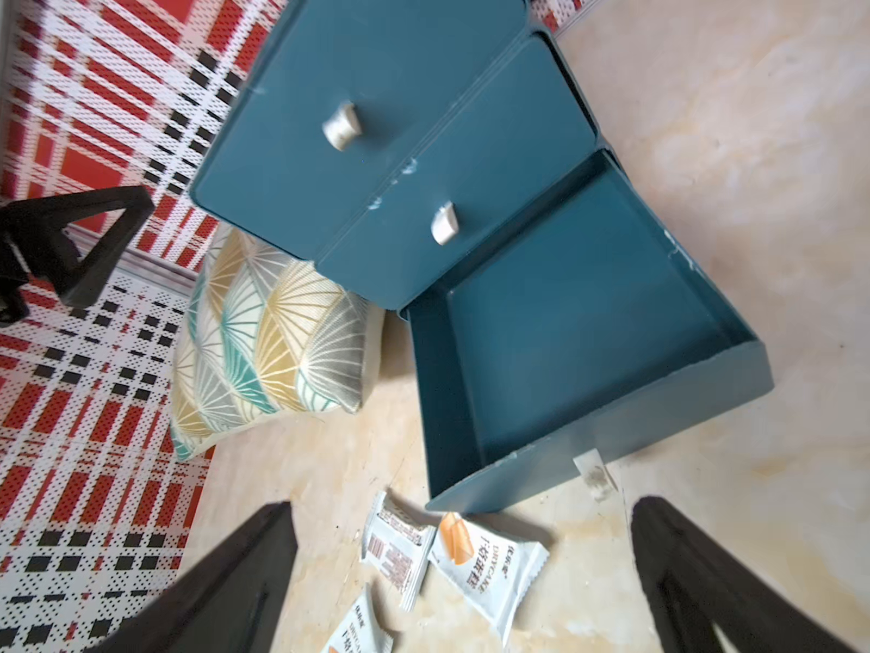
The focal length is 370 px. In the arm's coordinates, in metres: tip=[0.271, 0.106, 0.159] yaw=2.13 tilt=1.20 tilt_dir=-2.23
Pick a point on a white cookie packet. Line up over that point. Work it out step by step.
White cookie packet: at (489, 563)
Going straight down, the gripper lands at: (654, 563)
Gap right in the image ≈ -0.095 m
Gap up in the image ≈ 0.001 m
Image right, in the arm's axes = (cos(yaw), sin(yaw)) = (cos(2.13), sin(2.13)) = (-0.531, 0.848)
Image up, in the arm's axes = (-sin(yaw), cos(yaw)) = (-0.848, -0.531)
Move = gap right × image right + gap up × image up = -0.095 × (-0.531, 0.848) + 0.001 × (-0.848, -0.531) = (0.050, -0.081) m
Goal = tip + move = (0.271, 0.106) + (0.050, -0.081) = (0.321, 0.025) m
Distance to move = √(0.050² + (-0.081)²) = 0.095 m
Lined up to begin with (within 0.02 m)? 0.095 ≥ 0.02, so no
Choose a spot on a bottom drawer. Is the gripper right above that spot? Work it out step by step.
Bottom drawer: at (583, 343)
Going straight down, the gripper lands at: (654, 563)
Gap right in the image ≈ -0.010 m
Gap up in the image ≈ 0.123 m
Image right, in the arm's axes = (cos(yaw), sin(yaw)) = (cos(2.13), sin(2.13)) = (-0.531, 0.848)
Image up, in the arm's axes = (-sin(yaw), cos(yaw)) = (-0.848, -0.531)
Move = gap right × image right + gap up × image up = -0.010 × (-0.531, 0.848) + 0.123 × (-0.848, -0.531) = (-0.099, -0.074) m
Goal = tip + move = (0.271, 0.106) + (-0.099, -0.074) = (0.172, 0.032) m
Distance to move = √((-0.099)² + (-0.074)²) = 0.124 m
Lined up (within 0.02 m)? 0.124 ≥ 0.02, so no
